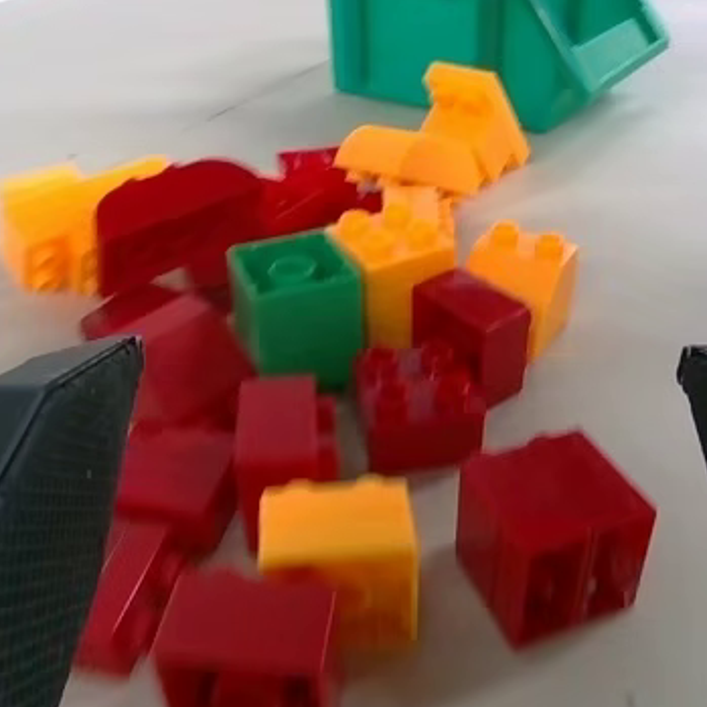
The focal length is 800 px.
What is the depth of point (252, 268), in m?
0.24
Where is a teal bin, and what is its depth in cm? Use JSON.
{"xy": [503, 27], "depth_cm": 40.6}
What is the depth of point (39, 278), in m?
0.29
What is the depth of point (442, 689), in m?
0.16
